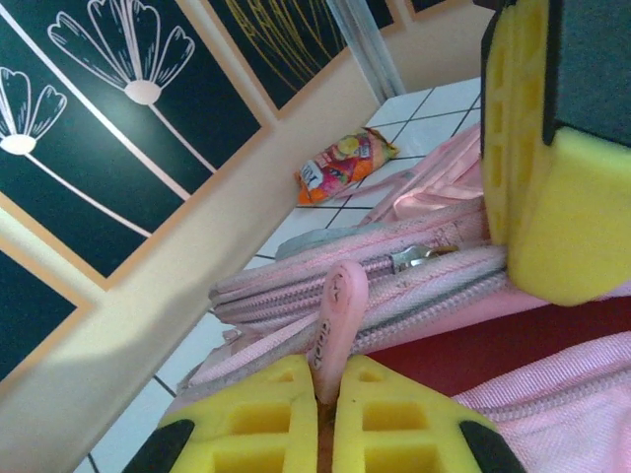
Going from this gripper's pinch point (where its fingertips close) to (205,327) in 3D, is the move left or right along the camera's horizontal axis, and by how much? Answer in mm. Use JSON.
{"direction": "left", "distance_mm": 136}

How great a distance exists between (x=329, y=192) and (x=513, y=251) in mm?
458

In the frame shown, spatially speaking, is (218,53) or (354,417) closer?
(354,417)

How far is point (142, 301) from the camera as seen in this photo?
49.2cm

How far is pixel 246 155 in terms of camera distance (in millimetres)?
581

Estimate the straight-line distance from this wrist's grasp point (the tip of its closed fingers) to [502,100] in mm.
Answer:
82

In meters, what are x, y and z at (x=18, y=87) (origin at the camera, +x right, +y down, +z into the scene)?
(-0.308, -0.158, 0.402)

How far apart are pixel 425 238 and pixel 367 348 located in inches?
1.46

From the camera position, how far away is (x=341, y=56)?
694mm

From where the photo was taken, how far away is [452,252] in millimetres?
97

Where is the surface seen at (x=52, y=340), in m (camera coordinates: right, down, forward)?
(-0.292, 0.114, 0.433)

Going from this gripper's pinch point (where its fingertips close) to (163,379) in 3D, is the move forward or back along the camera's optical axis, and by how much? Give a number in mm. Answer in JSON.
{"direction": "forward", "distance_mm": 359}

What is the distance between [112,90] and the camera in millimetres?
459

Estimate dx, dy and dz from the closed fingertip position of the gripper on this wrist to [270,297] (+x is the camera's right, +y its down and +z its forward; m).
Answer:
(-0.014, -0.018, 0.018)

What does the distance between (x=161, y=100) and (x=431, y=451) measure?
1.740ft

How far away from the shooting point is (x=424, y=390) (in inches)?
2.96

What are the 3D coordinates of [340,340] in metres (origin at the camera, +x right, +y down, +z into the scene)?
(0.005, 0.020, 0.077)

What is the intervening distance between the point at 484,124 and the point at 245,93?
520 millimetres

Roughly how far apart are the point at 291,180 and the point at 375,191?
6.85 inches

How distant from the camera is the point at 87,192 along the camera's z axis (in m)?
0.448

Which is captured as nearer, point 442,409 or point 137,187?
point 442,409

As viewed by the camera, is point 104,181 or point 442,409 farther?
point 104,181

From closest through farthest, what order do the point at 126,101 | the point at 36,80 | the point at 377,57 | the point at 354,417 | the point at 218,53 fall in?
the point at 354,417, the point at 36,80, the point at 126,101, the point at 218,53, the point at 377,57

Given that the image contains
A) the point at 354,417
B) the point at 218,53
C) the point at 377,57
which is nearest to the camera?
the point at 354,417

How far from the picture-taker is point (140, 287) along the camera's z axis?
0.490 meters

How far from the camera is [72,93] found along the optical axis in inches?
17.05

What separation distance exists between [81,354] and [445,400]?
49.1 centimetres
